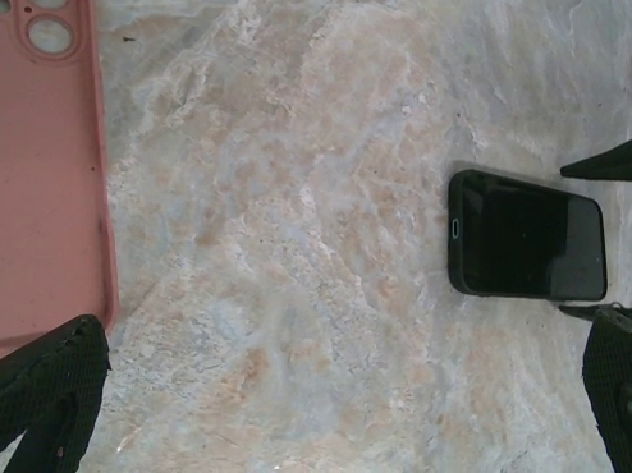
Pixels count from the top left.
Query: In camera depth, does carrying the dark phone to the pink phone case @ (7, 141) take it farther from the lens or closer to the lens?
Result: closer
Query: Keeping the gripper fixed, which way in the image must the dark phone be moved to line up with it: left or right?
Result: left
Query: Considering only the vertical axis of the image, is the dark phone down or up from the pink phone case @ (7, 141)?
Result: down
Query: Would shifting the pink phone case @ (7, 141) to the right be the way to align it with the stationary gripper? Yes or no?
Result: yes
